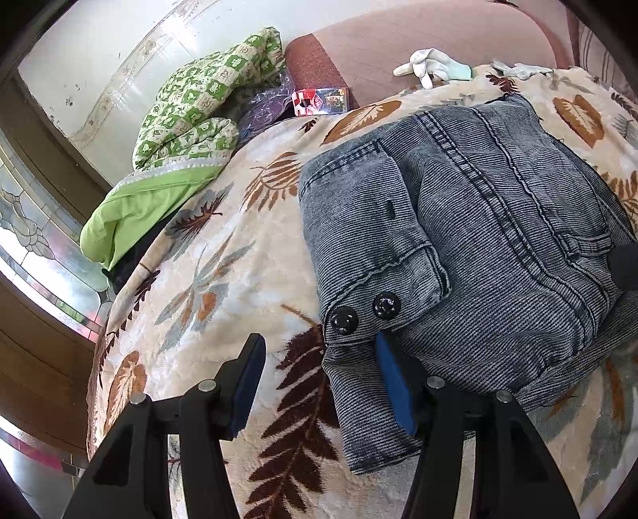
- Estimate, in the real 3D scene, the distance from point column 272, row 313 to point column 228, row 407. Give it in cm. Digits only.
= 11.4
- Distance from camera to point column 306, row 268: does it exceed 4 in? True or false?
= True
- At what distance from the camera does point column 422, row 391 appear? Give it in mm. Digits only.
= 71
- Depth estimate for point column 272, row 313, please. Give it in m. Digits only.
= 0.180
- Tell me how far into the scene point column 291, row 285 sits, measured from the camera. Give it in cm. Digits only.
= 19.0
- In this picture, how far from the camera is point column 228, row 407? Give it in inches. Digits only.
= 2.6
